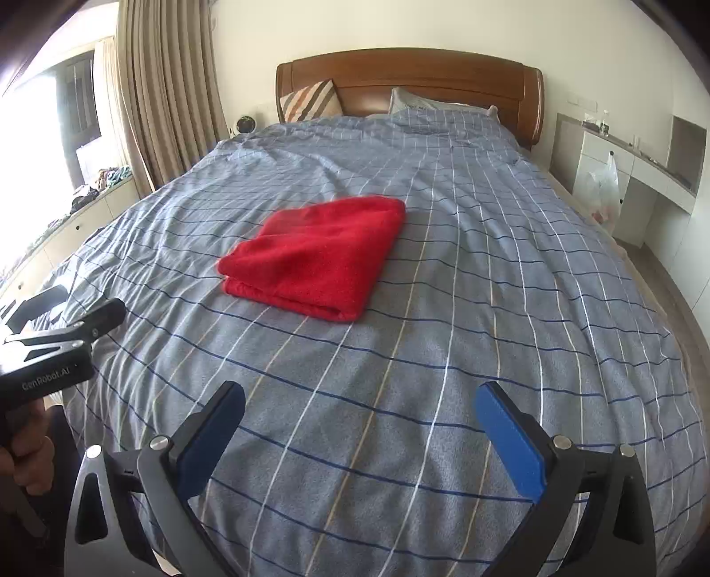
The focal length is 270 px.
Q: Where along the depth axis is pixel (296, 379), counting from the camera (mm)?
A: ~223 millimetres.
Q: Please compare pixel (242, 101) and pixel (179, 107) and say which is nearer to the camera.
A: Pixel (179, 107).
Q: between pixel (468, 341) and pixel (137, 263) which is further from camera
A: Pixel (137, 263).
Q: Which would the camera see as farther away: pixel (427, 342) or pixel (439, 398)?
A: Pixel (427, 342).
